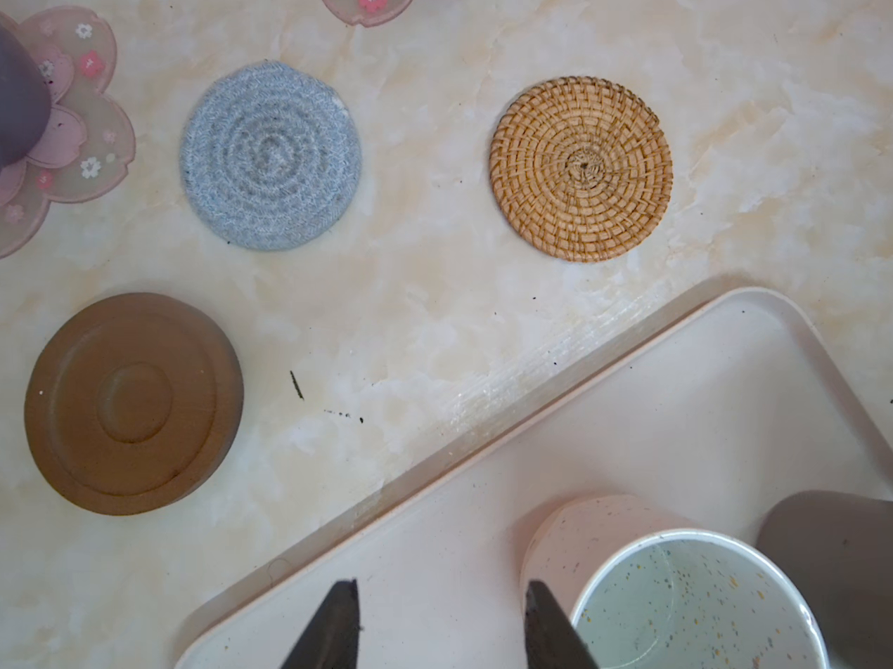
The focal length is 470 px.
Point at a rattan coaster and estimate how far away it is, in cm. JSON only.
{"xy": [579, 164], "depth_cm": 27.7}
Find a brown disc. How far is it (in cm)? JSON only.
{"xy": [133, 405], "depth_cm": 25.2}
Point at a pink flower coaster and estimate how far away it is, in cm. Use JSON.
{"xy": [72, 168], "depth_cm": 27.8}
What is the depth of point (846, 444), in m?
0.257
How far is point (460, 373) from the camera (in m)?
0.263
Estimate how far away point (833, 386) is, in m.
0.261
